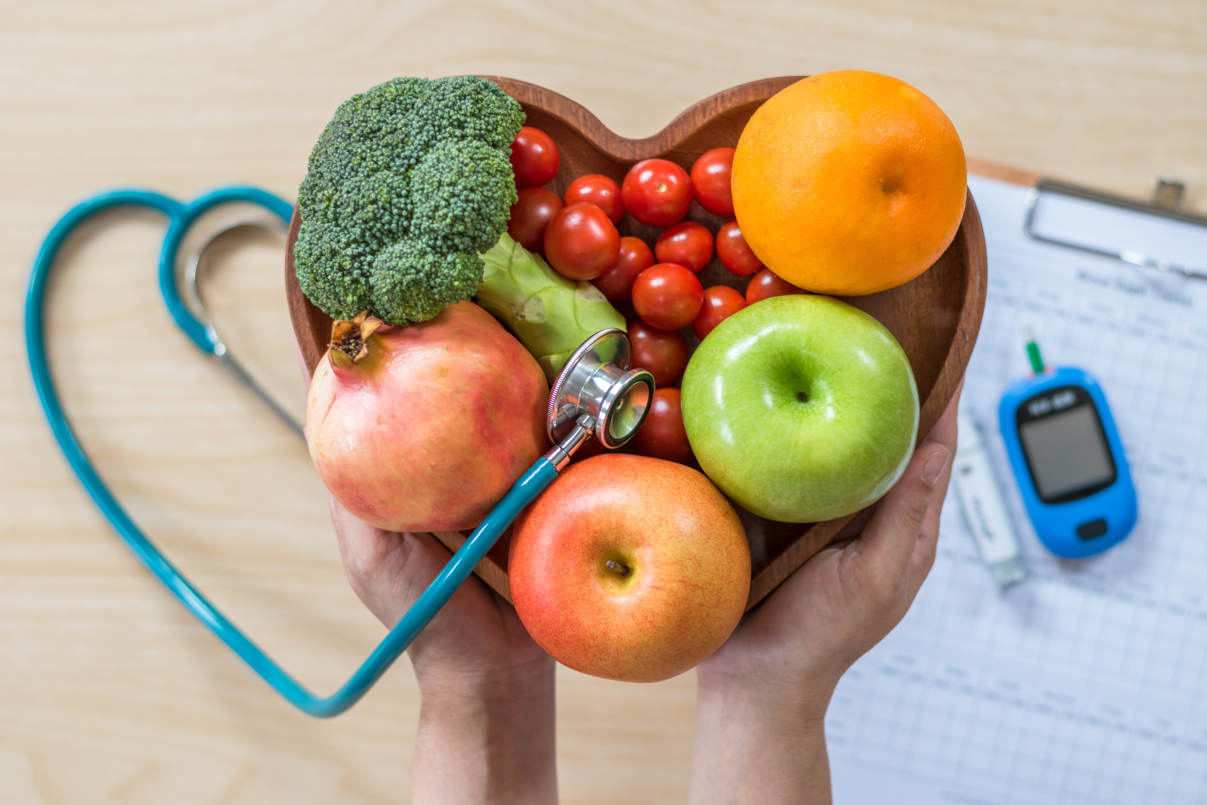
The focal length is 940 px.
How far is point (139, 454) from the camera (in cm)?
49.3
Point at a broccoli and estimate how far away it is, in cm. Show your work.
Position in the image: (407, 197)
Opposite edges: (332, 315), (482, 79)
Apparent size = √((482 - 332)² + (315 - 79)²) = 280 px
Actual size ≈ 9.6 cm
Depth = focal length × actual size / apparent size = 940 × 9.6 / 280 = 32.2 cm
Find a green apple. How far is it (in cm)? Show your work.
Position in the image: (800, 407)
Opposite edges: (685, 373), (911, 441)
Apparent size = √((911 - 685)² + (441 - 373)²) = 236 px
Actual size ≈ 8.1 cm
Depth = focal length × actual size / apparent size = 940 × 8.1 / 236 = 32.3 cm
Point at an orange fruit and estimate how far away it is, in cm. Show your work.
Position in the image: (849, 184)
Opposite edges: (735, 196), (967, 169)
Apparent size = √((967 - 735)² + (196 - 169)²) = 234 px
Actual size ≈ 7.9 cm
Depth = focal length × actual size / apparent size = 940 × 7.9 / 234 = 31.7 cm
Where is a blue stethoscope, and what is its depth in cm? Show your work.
Position in the image: (571, 424)
Opposite edges: (25, 342), (537, 491)
Apparent size = √((537 - 25)² + (491 - 342)²) = 533 px
Actual size ≈ 19.4 cm
Depth = focal length × actual size / apparent size = 940 × 19.4 / 533 = 34.2 cm
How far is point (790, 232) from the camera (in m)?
0.325
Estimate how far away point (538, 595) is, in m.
0.318
